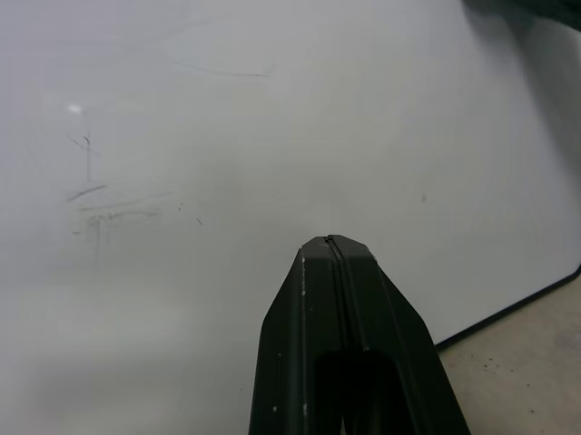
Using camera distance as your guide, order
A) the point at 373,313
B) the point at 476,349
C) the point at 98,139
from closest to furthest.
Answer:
the point at 373,313 → the point at 98,139 → the point at 476,349

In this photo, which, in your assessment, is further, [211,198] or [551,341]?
[551,341]

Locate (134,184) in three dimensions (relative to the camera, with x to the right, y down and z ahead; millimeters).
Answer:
(-46, -10, 106)

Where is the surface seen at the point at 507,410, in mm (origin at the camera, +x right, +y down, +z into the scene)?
(81, 72, 131)

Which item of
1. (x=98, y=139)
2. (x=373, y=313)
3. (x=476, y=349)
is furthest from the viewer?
(x=476, y=349)

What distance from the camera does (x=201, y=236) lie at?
0.11m

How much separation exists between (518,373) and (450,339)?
0.03m

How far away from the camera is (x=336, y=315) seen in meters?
0.06

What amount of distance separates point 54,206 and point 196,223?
0.124ft

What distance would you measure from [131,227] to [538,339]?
6.59 inches

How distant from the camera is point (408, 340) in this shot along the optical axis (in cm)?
6.2

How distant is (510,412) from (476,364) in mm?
19

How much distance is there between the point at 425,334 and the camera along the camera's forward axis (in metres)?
0.06

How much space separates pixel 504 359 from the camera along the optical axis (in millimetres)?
145

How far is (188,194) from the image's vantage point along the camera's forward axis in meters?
0.10

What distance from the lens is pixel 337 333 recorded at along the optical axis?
61mm

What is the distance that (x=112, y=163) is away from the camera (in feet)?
0.34

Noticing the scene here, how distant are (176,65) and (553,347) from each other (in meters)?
0.18

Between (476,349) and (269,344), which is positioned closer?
(269,344)

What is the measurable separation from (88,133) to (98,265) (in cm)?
3.7

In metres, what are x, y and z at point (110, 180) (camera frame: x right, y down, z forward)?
(-0.053, -0.011, 0.104)

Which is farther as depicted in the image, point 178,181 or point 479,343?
point 479,343

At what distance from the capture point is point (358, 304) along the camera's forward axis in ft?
0.21
